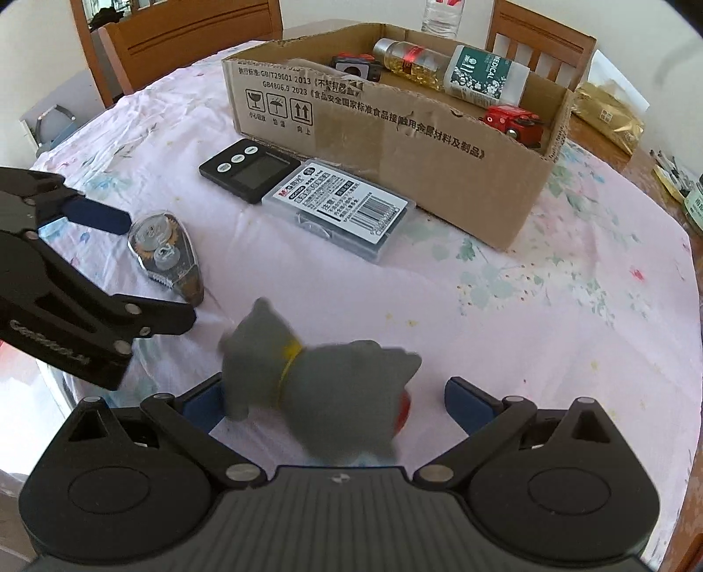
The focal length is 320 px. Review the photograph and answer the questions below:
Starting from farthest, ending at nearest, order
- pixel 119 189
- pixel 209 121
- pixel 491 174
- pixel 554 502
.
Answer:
1. pixel 209 121
2. pixel 119 189
3. pixel 491 174
4. pixel 554 502

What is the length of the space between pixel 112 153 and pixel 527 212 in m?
0.37

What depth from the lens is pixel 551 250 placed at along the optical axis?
19.8 cm

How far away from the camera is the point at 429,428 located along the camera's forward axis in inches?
5.54

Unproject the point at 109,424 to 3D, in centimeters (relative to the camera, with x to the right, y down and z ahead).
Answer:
(-5.8, 3.0, 6.3)

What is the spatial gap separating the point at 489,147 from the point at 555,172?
18.1 cm

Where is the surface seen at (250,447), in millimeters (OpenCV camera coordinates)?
(-41, 65, 134)

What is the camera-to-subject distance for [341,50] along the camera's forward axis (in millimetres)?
288

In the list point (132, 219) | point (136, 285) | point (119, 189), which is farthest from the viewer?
point (119, 189)

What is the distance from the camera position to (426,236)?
20.0 centimetres

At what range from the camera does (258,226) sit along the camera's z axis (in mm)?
200

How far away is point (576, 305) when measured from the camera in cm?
17.6

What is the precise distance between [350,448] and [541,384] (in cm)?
11.2

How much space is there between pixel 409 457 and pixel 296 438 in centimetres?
5.1

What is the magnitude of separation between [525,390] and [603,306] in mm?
101

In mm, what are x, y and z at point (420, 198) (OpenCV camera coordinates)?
(51, -67, 199)

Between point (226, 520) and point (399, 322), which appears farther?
point (399, 322)

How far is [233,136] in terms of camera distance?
25.8 cm

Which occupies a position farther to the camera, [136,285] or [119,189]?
[119,189]

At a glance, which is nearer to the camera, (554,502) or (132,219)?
(554,502)

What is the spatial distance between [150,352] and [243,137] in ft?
0.67

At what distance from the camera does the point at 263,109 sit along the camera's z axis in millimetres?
216

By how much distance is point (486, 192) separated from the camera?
0.16 metres
